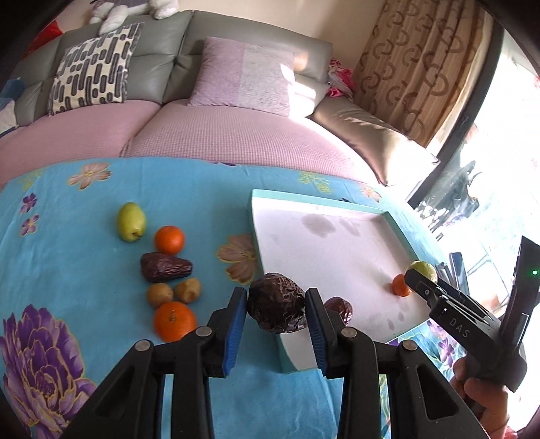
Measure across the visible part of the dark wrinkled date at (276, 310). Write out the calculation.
Physical span ≈ 3.7 cm
Edge pixels: (273, 272), (278, 333)
Span in the image = √((278 - 273)² + (333 - 272)²) = 61 px
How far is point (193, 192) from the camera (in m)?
0.286
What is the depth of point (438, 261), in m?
0.390
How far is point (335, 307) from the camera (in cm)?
19.7
